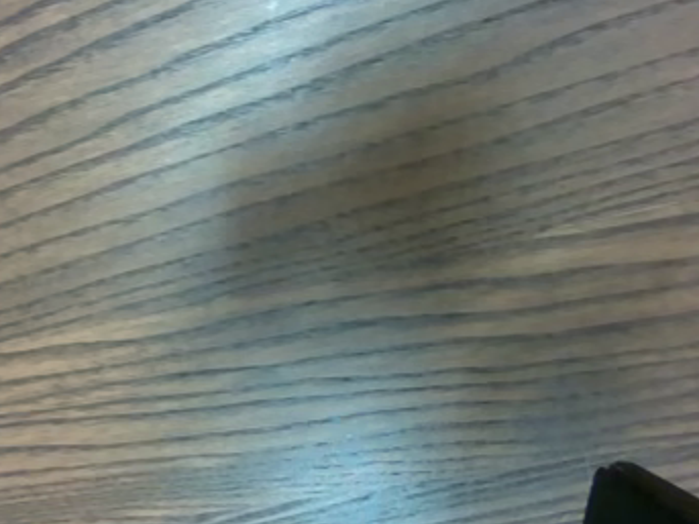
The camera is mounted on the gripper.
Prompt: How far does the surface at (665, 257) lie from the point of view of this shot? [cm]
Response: It's 18.8 cm away.

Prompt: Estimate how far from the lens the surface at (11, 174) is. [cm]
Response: Looks like 18.6 cm.

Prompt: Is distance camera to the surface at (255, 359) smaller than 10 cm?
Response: no

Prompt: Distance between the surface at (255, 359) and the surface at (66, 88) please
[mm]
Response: They're about 96 mm apart.

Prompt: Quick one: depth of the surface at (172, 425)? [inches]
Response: I'd say 8.2 in.

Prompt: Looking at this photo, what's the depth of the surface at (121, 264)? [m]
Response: Looks like 0.193 m.

